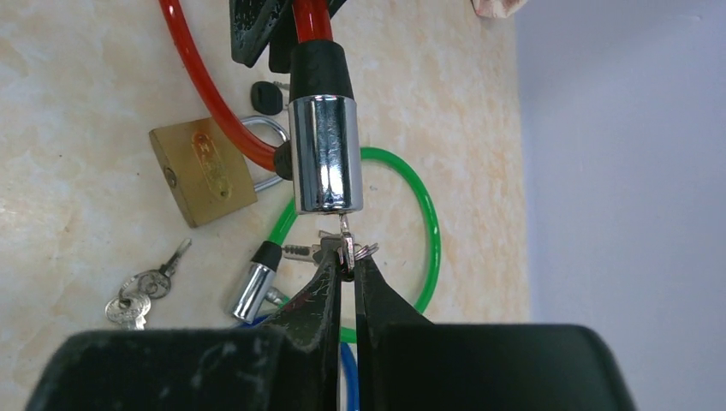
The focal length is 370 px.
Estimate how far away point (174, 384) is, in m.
0.031
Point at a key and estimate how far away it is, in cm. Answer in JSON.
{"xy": [127, 308], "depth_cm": 21.8}
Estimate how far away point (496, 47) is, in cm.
63.2
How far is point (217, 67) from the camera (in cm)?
27.5
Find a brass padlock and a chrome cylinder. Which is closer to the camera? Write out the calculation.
Brass padlock: at (200, 158), depth ≈ 24.3 cm
Chrome cylinder: at (324, 120), depth ≈ 12.4 cm
Compare the depths: 12.4 < 24.3
Closer to the camera: chrome cylinder
